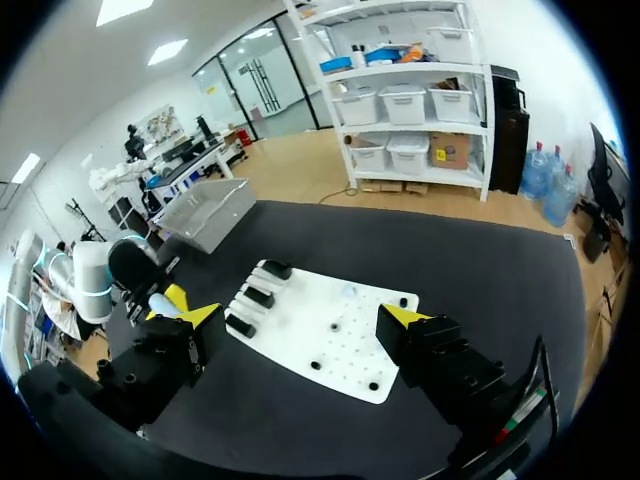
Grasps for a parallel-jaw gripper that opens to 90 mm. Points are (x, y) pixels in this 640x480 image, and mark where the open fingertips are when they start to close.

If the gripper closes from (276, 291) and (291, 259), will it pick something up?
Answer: Yes

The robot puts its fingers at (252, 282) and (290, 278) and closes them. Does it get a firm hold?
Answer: No

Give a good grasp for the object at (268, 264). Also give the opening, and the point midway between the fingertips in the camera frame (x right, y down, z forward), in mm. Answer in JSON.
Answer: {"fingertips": [[261, 275], [299, 272]], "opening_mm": 77, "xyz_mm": [-50, 72, 367]}

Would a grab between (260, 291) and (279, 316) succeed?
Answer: No

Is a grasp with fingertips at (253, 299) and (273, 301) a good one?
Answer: No

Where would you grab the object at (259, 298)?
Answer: [[257, 310], [269, 290]]

